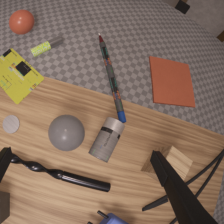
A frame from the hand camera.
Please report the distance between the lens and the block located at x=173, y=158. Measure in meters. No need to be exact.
0.17 meters
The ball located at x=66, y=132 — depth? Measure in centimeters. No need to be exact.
17 centimeters
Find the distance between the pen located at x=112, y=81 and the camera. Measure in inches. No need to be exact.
9 inches
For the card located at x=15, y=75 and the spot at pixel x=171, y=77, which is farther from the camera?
The spot at pixel x=171, y=77
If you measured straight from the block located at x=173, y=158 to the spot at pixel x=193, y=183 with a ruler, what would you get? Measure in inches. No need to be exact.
4 inches
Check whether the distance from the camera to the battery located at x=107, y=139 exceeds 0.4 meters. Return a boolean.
False
